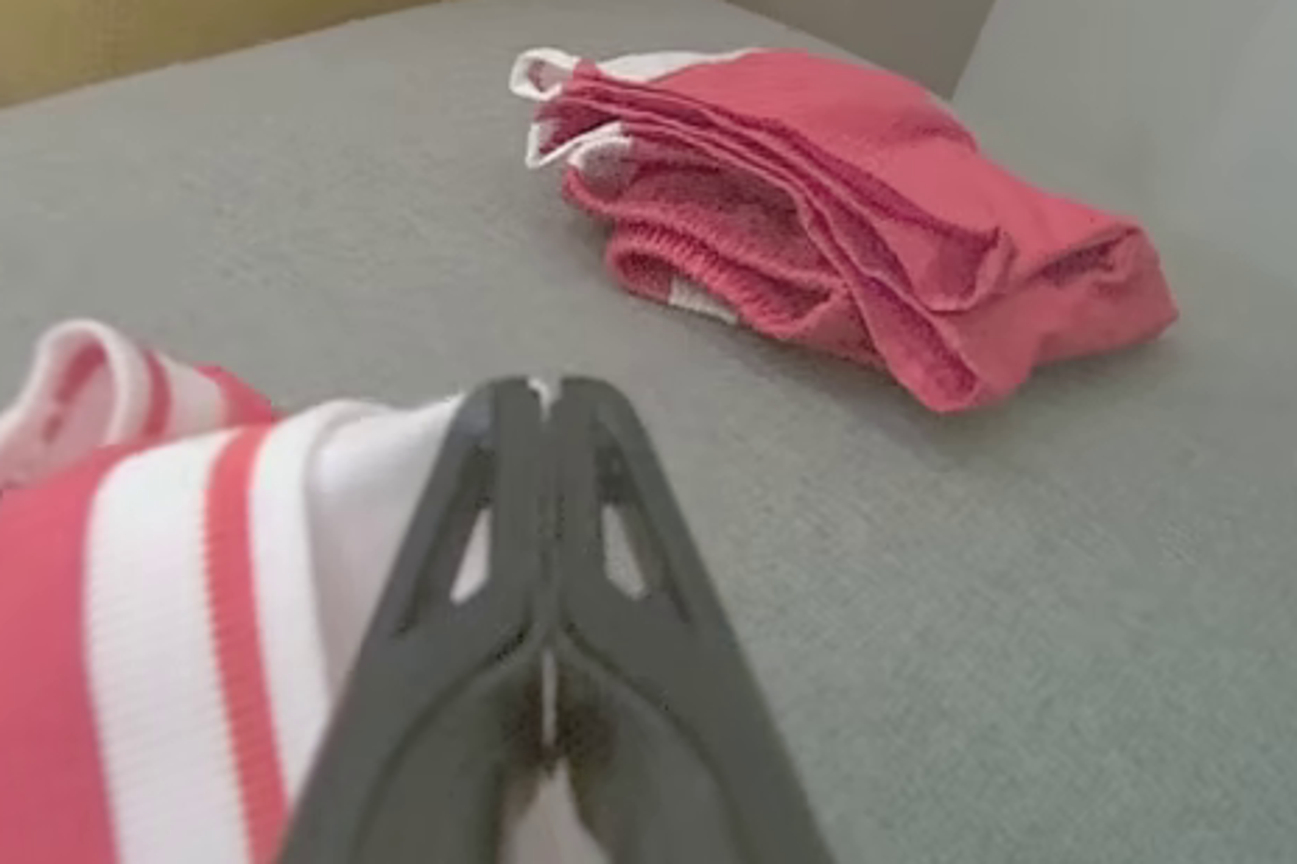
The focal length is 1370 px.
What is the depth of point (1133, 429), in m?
0.40
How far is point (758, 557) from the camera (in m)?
0.31
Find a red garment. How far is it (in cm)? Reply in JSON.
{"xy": [820, 219], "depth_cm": 35.3}
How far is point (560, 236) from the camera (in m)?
0.40
